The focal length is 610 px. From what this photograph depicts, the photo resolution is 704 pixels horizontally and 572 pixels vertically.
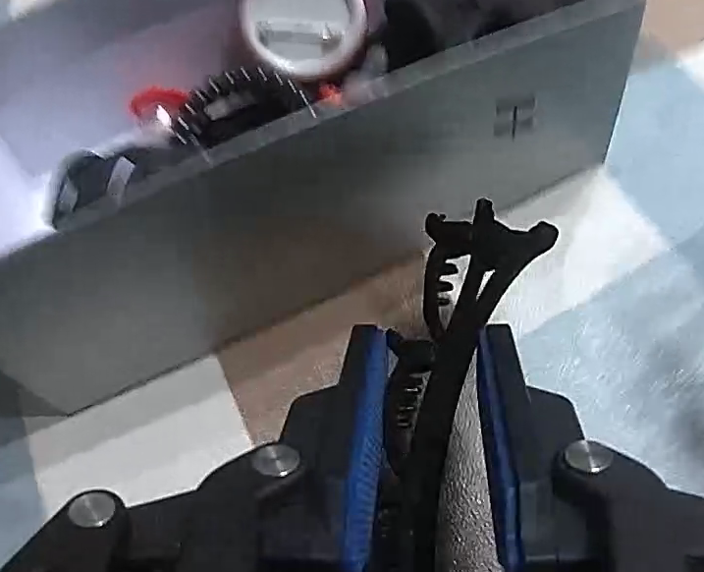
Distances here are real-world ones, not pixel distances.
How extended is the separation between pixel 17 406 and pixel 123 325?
2.34 inches

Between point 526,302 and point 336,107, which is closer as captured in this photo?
point 336,107

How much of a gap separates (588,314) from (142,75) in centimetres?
15.9

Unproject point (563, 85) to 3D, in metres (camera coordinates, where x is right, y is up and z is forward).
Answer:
(0.051, 0.048, 0.135)

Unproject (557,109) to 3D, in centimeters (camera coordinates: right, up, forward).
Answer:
(5.2, 4.4, 14.2)

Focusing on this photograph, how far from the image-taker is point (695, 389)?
0.449 feet

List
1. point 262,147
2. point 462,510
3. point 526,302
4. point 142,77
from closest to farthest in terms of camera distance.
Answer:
point 262,147, point 462,510, point 526,302, point 142,77

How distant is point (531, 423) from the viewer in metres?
0.088

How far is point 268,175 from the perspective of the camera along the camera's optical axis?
0.118 metres

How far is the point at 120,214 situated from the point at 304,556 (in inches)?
2.78

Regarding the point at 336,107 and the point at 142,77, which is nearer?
the point at 336,107

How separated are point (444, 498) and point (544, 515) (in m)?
0.065

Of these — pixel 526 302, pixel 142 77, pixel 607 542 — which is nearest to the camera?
pixel 607 542

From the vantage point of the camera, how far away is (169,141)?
0.182m

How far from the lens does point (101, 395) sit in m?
0.155

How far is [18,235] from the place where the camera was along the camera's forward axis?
0.554 feet

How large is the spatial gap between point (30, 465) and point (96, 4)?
5.36 inches

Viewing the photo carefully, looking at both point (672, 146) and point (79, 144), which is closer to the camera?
point (672, 146)

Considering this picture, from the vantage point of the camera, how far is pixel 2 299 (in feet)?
0.365

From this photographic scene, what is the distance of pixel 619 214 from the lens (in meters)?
0.166

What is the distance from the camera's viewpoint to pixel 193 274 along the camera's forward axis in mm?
132

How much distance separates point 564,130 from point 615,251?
0.038 meters

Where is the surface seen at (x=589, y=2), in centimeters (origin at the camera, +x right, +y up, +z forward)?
(6.4, 7.6, 14.2)
